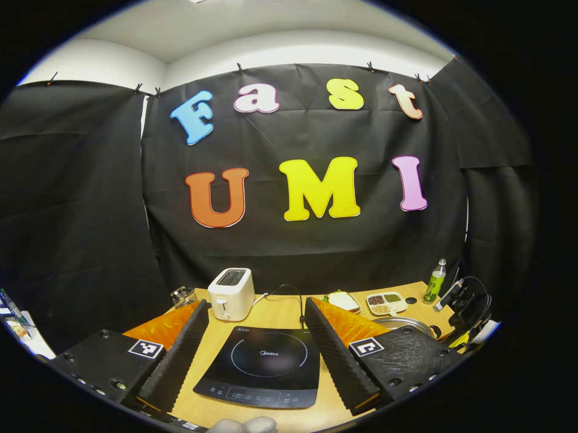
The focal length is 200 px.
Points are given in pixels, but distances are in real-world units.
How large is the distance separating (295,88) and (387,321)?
3.685 feet

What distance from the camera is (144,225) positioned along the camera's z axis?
720 millimetres

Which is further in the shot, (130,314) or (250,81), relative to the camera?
(250,81)

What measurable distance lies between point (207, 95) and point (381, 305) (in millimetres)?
1312

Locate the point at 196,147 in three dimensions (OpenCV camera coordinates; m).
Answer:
(-0.421, -0.377, 0.773)

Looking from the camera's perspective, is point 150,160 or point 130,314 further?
point 150,160

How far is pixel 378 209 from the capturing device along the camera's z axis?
2.585 ft

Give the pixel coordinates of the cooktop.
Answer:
[262,367]

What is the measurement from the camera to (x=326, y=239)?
0.807m

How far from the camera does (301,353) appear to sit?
0.364 m

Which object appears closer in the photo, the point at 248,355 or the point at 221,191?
the point at 248,355

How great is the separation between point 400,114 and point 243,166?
0.856 metres

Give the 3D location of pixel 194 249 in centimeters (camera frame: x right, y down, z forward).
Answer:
(-43.6, 17.5, 80.4)

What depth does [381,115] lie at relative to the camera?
29.15 inches

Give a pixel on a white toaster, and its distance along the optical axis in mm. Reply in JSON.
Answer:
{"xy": [230, 293], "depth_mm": 520}

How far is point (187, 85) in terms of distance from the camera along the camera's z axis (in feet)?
2.357

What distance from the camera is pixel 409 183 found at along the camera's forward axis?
76.4 centimetres

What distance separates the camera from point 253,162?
787mm

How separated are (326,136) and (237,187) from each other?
468mm
